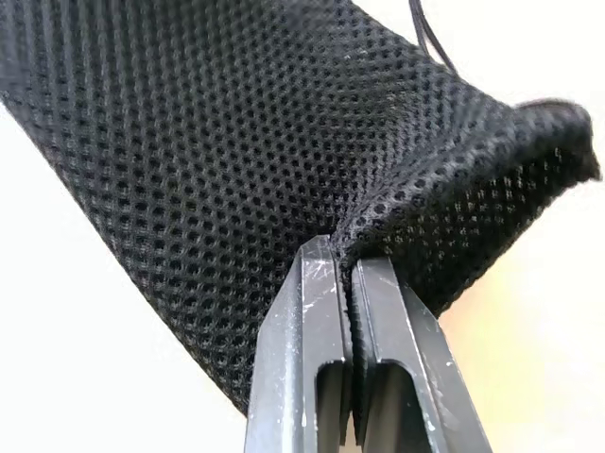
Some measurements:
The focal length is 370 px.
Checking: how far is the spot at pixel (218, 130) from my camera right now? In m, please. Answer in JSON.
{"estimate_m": 0.108}
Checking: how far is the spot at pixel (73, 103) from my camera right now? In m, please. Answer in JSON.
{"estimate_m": 0.094}
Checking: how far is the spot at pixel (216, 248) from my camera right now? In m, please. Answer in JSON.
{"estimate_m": 0.095}
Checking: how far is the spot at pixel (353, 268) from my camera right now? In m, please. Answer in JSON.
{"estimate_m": 0.075}
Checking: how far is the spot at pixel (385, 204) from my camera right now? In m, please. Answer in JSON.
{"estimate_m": 0.073}
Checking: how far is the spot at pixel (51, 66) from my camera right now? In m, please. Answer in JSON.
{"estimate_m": 0.095}
